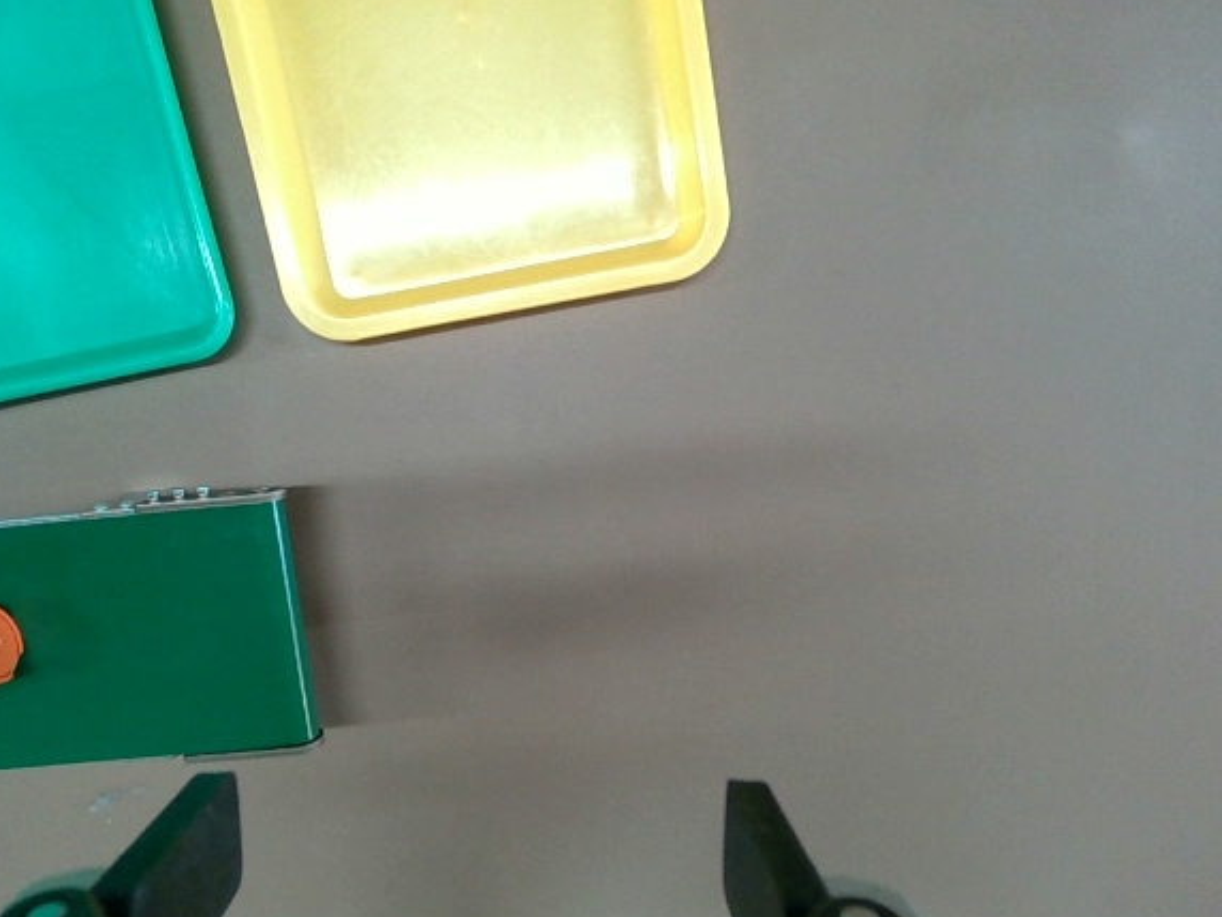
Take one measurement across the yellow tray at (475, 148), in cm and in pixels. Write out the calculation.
Actual size ≈ 26.3 cm
Opposite edges: (253, 166), (715, 104)
Size in pixels = √((715 − 253)² + (166 − 104)²) = 466 px
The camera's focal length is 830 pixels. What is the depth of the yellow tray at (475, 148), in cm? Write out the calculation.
Depth = focal length × actual size ÷ size in pixels = 830 × 26.3 ÷ 466 = 46.8 cm
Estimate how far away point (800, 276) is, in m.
0.504
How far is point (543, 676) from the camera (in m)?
0.558
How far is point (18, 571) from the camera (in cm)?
47.1
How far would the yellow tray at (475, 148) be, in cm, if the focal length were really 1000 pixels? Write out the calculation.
Depth = focal length × actual size ÷ size in pixels = 1000 × 26.3 ÷ 466 = 56.4 cm
